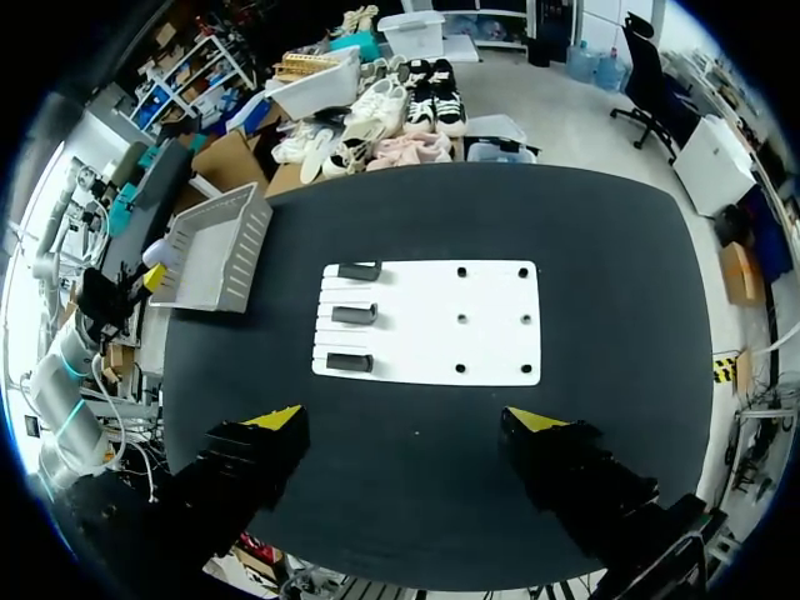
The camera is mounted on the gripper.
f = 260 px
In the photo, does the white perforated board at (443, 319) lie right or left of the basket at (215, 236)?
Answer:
Right.
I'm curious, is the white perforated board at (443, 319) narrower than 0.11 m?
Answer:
No.
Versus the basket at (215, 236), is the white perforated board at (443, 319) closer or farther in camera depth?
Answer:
Closer.
